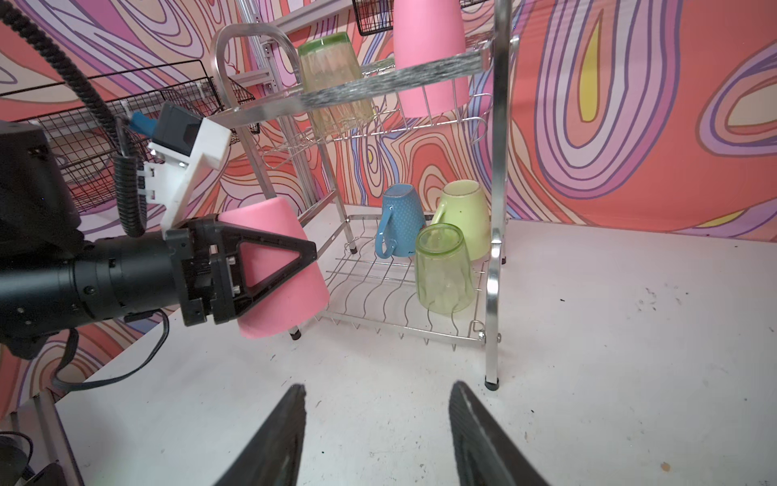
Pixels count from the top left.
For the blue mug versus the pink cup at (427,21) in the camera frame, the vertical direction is down.
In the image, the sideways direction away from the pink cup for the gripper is left.
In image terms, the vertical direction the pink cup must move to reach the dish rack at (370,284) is down.
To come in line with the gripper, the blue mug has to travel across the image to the left.
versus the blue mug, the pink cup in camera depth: closer
